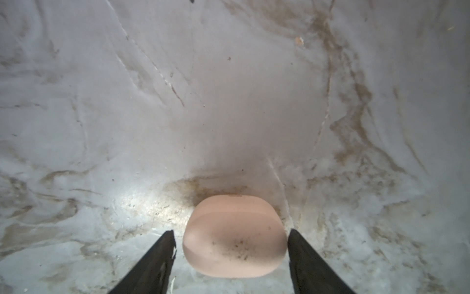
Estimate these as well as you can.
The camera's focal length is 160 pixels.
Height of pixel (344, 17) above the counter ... 0.000 m
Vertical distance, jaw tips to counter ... 0.021 m
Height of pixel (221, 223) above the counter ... 0.027 m
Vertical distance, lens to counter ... 0.105 m
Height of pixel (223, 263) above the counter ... 0.032 m
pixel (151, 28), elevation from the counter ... 0.000 m
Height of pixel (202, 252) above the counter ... 0.031 m
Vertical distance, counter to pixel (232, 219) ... 0.026 m
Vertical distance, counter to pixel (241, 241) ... 0.031 m
